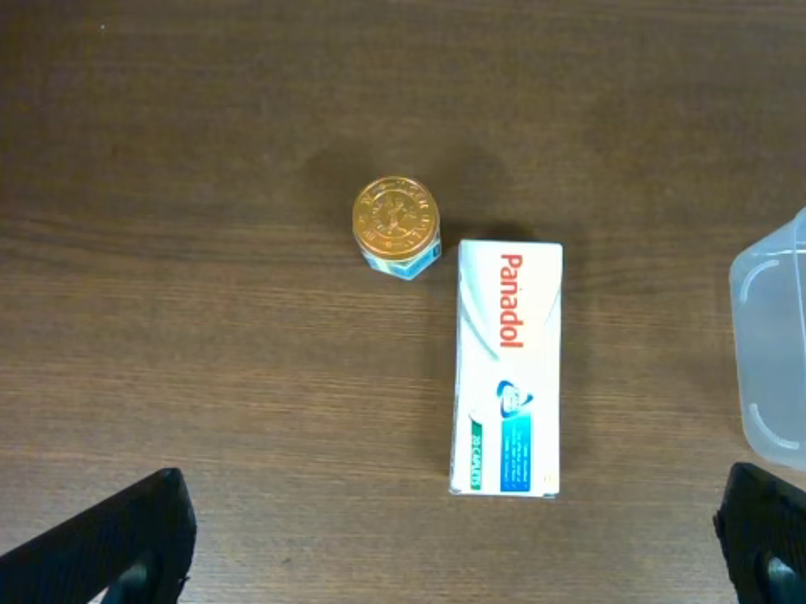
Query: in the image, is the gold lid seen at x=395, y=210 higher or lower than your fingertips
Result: Higher.
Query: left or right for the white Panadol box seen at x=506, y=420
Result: Right.
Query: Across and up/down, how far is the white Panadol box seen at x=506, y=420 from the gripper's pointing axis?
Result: 0.021 m right / 0.088 m down.
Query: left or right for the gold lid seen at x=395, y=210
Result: Left.
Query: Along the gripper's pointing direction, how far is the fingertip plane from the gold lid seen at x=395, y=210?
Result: 0.172 m.
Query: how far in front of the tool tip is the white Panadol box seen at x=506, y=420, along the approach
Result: 0.133 m.
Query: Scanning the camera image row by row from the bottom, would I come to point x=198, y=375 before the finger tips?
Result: No.
